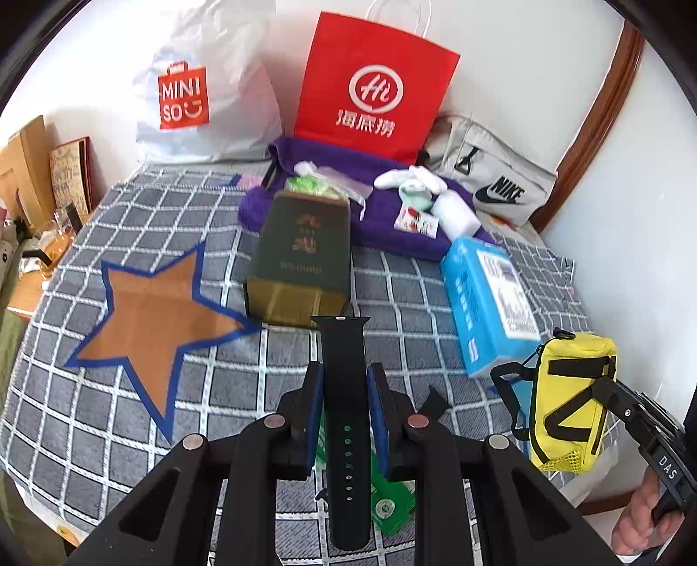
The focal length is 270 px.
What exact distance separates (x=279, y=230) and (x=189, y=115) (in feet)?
0.826

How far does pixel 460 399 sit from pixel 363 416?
0.163m

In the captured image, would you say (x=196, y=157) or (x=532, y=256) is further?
(x=532, y=256)

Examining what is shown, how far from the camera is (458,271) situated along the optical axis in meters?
0.289

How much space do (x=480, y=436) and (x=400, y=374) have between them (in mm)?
105

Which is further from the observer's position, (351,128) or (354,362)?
(351,128)

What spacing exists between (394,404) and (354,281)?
0.200 metres

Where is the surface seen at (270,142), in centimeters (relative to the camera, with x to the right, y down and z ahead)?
(-11.6, -25.2, 35.6)

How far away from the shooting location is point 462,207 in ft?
1.176

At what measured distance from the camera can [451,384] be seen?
239 mm

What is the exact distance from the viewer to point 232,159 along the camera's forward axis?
347mm

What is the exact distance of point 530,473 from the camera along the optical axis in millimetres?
50

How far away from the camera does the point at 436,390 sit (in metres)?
0.232

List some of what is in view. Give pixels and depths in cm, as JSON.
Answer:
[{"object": "purple towel", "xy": [384, 227], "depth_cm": 29.5}, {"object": "Miniso bag", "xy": [196, 100], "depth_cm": 23.5}, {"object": "black watch strap", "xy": [344, 418], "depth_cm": 11.3}, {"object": "blue tissue pack", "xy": [492, 305], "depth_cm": 23.8}, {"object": "orange star mat", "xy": [153, 322], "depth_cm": 19.3}, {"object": "dark green box", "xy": [301, 261], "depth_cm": 19.7}]

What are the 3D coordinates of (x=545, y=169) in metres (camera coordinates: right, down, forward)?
(0.452, -0.300, 0.418)

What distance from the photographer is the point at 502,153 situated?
1.309ft

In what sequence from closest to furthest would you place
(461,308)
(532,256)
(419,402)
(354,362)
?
(354,362), (419,402), (461,308), (532,256)

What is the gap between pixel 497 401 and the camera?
0.238m
